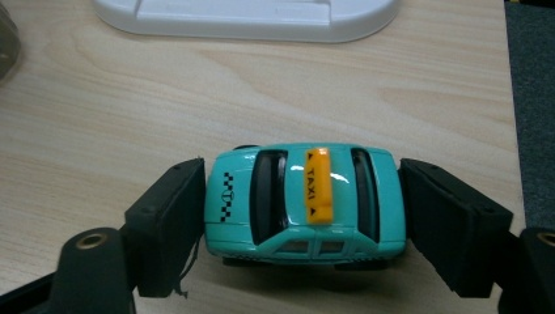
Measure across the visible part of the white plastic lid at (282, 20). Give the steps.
Actual size ≈ 14.3 cm
Edge pixels: (106, 20), (389, 20)
Apparent size = 389 - 106 = 283 px
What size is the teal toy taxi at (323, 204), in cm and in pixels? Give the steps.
Actual size ≈ 5.5 cm
Edge pixels: (206, 200), (404, 208)
Apparent size = √((404 - 206)² + (208 - 200)²) = 198 px
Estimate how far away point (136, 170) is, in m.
0.12
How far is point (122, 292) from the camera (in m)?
0.05
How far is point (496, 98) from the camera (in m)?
0.12
